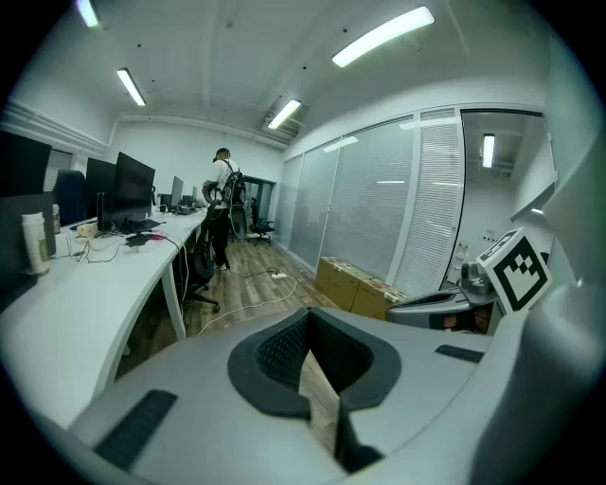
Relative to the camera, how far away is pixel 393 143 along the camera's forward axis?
1.359 meters

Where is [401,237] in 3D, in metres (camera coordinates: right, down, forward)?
(0.988, -0.024, 1.323)

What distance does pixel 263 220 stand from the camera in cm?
370.3

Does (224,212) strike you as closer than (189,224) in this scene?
No

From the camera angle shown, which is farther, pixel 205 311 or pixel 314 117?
pixel 314 117

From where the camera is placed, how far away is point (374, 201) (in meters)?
1.608

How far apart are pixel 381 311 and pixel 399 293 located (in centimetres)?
25.6

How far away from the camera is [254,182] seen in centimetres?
414.8

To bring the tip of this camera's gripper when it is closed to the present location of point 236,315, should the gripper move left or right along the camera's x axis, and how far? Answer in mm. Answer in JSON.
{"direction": "left", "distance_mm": 669}

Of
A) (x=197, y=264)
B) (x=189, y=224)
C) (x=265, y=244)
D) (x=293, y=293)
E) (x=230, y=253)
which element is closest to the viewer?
(x=197, y=264)

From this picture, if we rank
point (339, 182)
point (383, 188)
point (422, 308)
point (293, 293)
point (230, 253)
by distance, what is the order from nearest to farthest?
point (422, 308) → point (383, 188) → point (293, 293) → point (339, 182) → point (230, 253)

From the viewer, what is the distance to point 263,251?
3161mm

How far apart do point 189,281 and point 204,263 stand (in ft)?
0.628

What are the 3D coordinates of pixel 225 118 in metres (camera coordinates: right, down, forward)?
(-2.094, -3.150, 2.780)

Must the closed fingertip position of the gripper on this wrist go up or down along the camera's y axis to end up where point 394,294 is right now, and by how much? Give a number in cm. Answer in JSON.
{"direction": "down", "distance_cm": 47.1}

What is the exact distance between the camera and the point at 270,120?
9.085 feet

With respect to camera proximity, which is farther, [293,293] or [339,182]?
[339,182]

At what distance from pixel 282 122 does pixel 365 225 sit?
3.387 m

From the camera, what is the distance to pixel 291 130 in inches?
129.27

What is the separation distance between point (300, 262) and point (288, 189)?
1.943 m

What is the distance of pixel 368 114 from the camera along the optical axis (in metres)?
1.602

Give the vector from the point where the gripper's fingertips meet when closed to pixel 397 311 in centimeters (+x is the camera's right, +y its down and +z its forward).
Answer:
(9.7, 2.9, 2.9)

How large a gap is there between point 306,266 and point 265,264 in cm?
77.4

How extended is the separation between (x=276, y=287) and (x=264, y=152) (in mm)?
3815

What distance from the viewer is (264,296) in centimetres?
158.6

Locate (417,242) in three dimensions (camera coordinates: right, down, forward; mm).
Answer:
(1080, 33, 1196)

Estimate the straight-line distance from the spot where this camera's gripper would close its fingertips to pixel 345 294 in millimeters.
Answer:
1641
